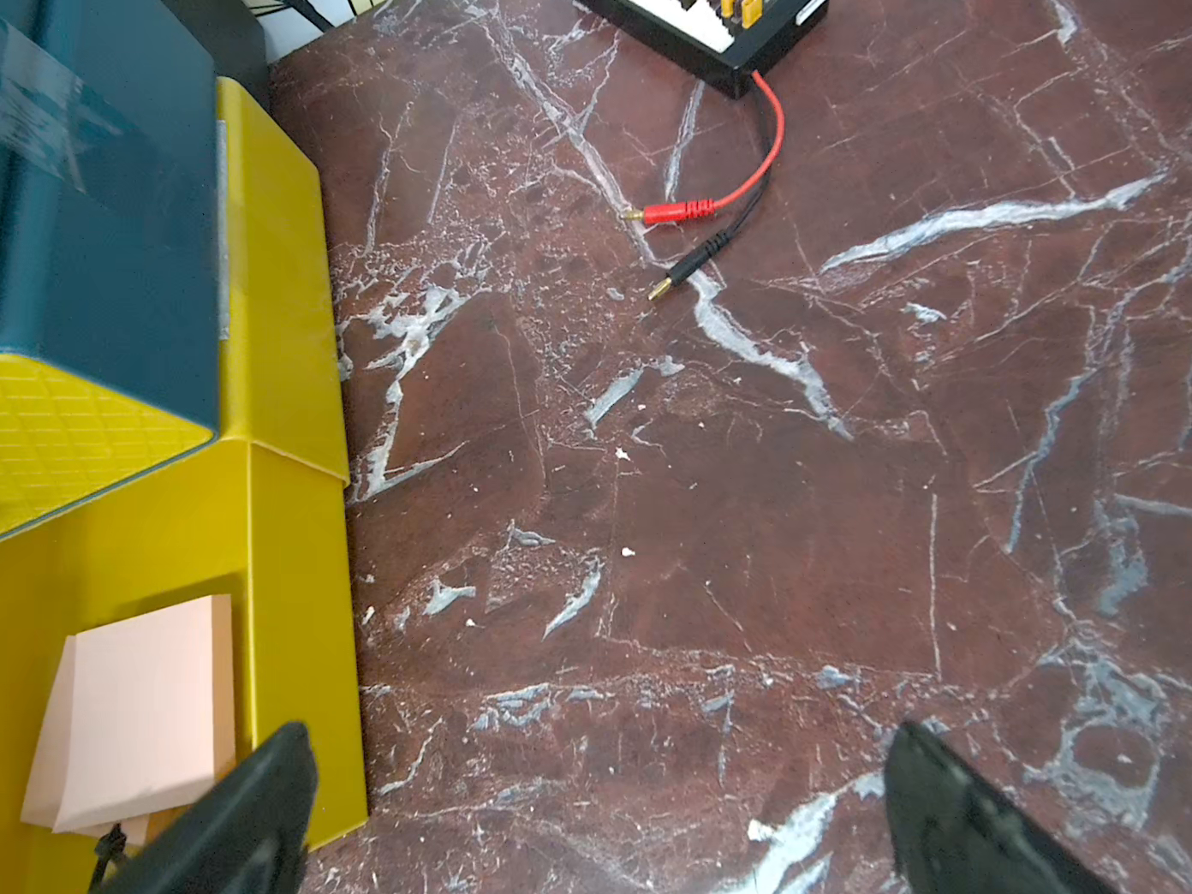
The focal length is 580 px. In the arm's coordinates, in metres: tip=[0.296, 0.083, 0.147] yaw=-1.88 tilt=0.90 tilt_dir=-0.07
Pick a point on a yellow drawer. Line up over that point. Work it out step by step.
Yellow drawer: pixel (13, 432)
Going straight down, the gripper lands at: (701, 717)
Gap right in the picture ≈ -0.198 m
Gap up in the picture ≈ 0.077 m
Picture right, in the arm's axes = (cos(yaw), sin(yaw)) = (cos(-1.88), sin(-1.88)) = (-0.304, -0.953)
Picture up, in the arm's axes = (-sin(yaw), cos(yaw)) = (0.953, -0.304)
Move = gap right * picture right + gap up * picture up = -0.198 * (-0.304, -0.953) + 0.077 * (0.953, -0.304) = (0.134, 0.165) m
Target = tip + move = (0.296, 0.083) + (0.134, 0.165) = (0.430, 0.248) m
Distance to move = sqrt(0.134^2 + 0.165^2) = 0.213 m
Lined up before the move (within 0.02 m)? 0.213 >= 0.02, so no
